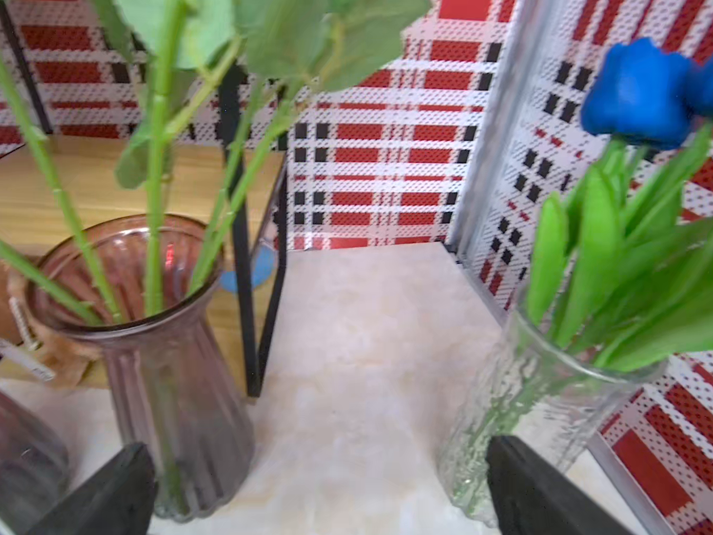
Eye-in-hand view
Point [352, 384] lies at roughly 39.6 centimetres from the camera.
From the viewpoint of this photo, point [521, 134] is 54.0 centimetres away.
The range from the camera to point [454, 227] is 65.6 centimetres.
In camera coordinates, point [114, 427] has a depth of 31.8 centimetres.
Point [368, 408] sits 37.7 centimetres from the camera.
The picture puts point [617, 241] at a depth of 20.2 centimetres.
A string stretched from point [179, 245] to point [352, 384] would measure 24.9 centimetres.
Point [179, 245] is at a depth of 21.7 centimetres.
